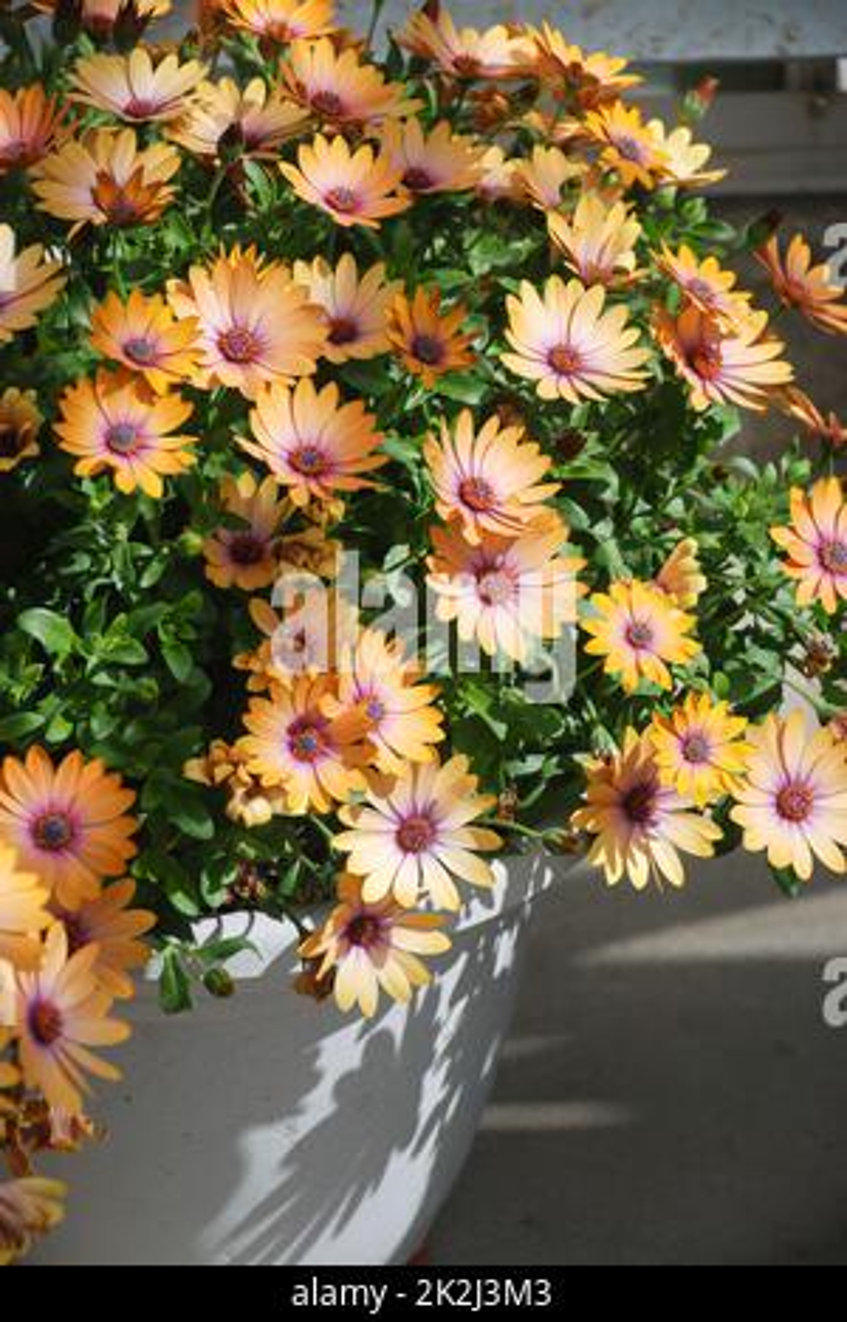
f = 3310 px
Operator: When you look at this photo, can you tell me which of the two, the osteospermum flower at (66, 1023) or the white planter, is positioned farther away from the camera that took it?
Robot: the white planter
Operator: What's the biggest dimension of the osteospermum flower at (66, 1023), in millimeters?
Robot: approx. 59mm
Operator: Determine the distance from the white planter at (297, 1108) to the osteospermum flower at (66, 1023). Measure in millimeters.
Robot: approx. 208mm
